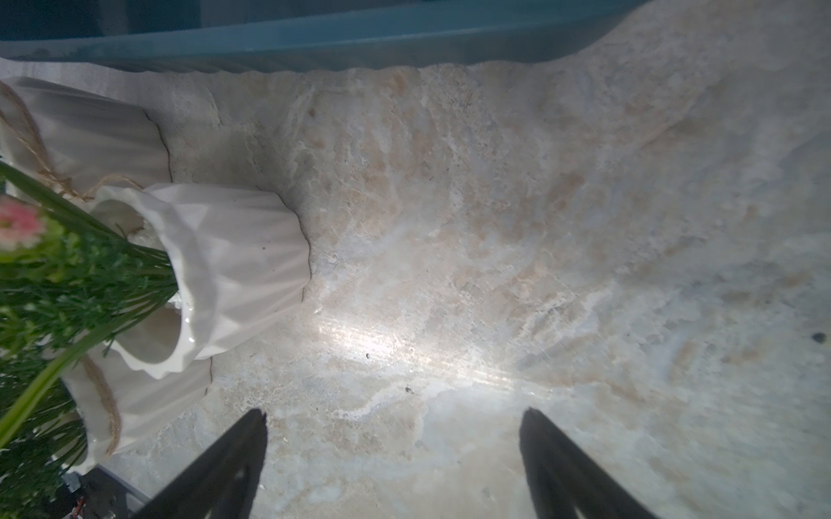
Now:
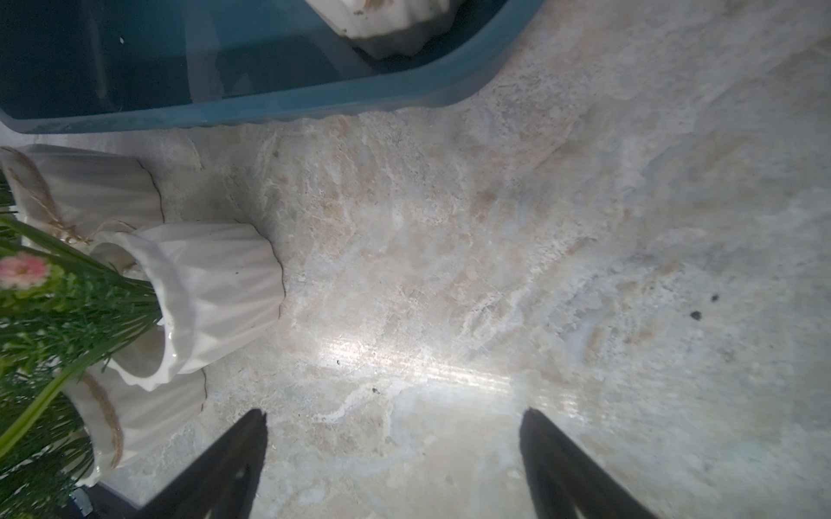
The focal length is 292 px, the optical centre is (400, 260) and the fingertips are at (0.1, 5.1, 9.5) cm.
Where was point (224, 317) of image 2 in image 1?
[248, 299]
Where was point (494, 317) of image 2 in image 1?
[562, 320]
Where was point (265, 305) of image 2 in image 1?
[290, 288]
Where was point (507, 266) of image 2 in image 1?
[586, 263]
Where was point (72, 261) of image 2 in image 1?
[70, 219]
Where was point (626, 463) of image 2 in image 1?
[701, 493]
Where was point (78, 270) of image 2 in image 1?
[79, 231]
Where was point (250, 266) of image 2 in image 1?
[279, 241]
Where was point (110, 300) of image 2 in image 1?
[118, 271]
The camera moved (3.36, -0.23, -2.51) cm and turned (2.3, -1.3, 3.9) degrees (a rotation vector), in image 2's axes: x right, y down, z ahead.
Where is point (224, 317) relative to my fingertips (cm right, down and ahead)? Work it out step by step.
Match in image 1: (248, 299)
Lens distortion: small
Without the rotation = (248, 299) rotated by (-2.3, 1.3, -3.9) degrees = (259, 320)
Disparity in x = 259 - 224 = 35 px
Pixels from centre = 259 - 400 = -141 px
Depth = (focal length * move right - pixels from centre * move ahead) / disparity = (292 * 3.36 - (-141) * (-2.51)) / 35 = (981.12 - 353.91) / 35 = 627.21 / 35 = 17.9 cm
Right of the camera: about -10.7 cm
Down from the camera: about 3.3 cm
Offset = (right, down, depth) - fingertips = (-10.7, 3.3, 17.9) - (0.1, 5.1, 9.5) = (-10.8, -1.8, 8.4) cm
Between the fingers? no
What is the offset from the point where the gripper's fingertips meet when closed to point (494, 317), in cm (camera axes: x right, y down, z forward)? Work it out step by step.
Match in image 1: (562, 320)
Lens distortion: small
Without the rotation = (562, 320) rotated by (-2.3, 1.3, -3.9) degrees = (576, 322)
Disparity in x = 576 - 494 = 82 px
Pixels from centre = 576 - 400 = 176 px
Depth = (focal length * move right - pixels from centre * move ahead) / disparity = (292 * 3.36 - 176 * (-2.51)) / 82 = (981.12 - (-441.76)) / 82 = 1422.88 / 82 = 17.4 cm
Right of the camera: about 5.6 cm
Down from the camera: about 3.2 cm
Offset = (right, down, depth) - fingertips = (5.6, 3.2, 17.4) - (0.1, 5.1, 9.5) = (5.5, -1.9, 7.9) cm
Between the fingers? no
